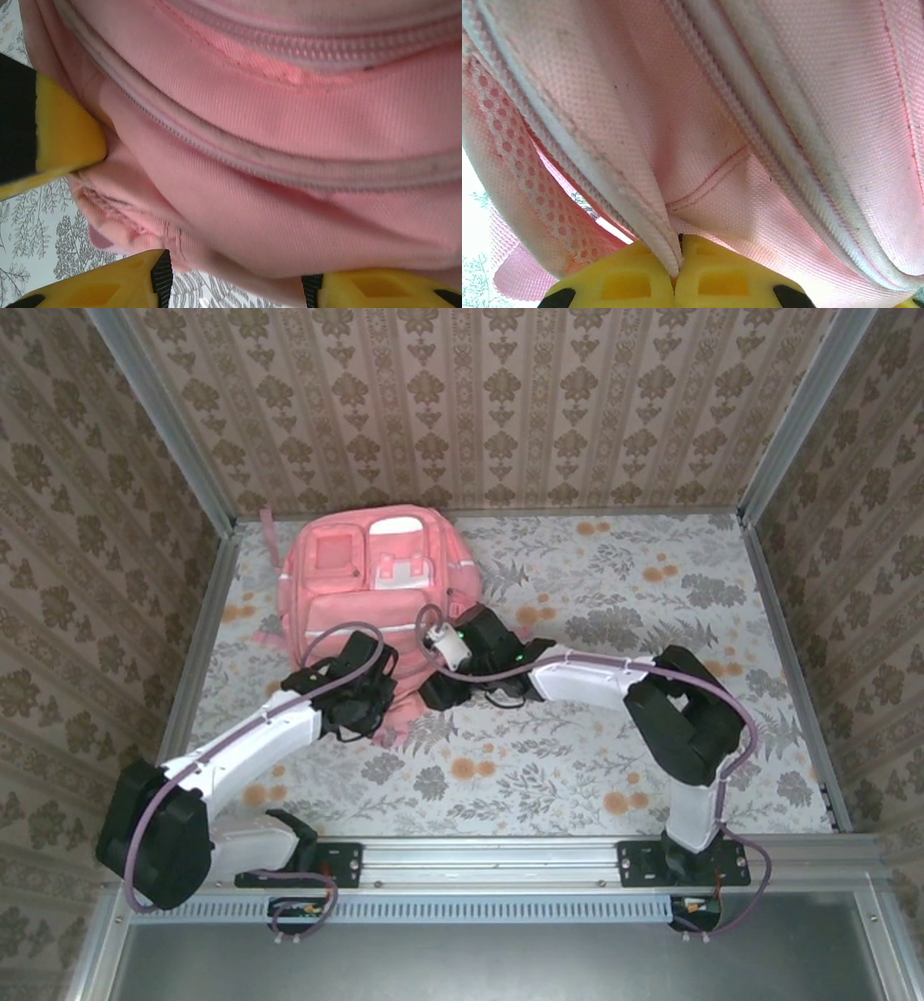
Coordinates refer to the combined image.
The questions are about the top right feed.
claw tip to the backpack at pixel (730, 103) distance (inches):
2.0
